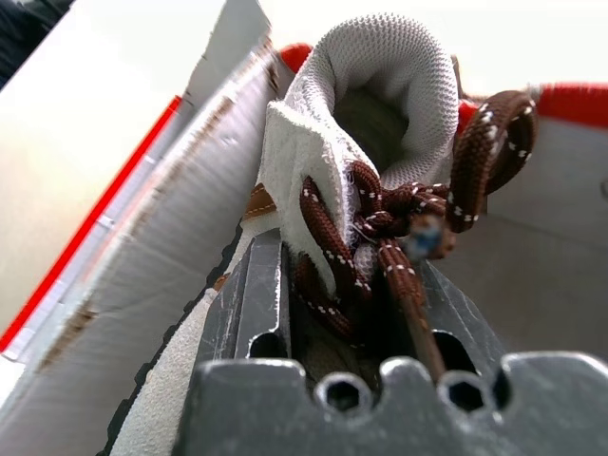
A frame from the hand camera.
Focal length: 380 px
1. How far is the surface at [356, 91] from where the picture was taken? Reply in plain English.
By my estimate, the surface at [356, 91] is 9.6 centimetres from the camera.
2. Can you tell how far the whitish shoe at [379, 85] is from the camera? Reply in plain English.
The camera depth at the whitish shoe at [379, 85] is 9.3 centimetres.
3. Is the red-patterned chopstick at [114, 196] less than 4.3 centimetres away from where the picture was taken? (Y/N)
I don't see a red-patterned chopstick.
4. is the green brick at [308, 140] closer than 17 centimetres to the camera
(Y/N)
This image doesn't seem to have a green brick in it.
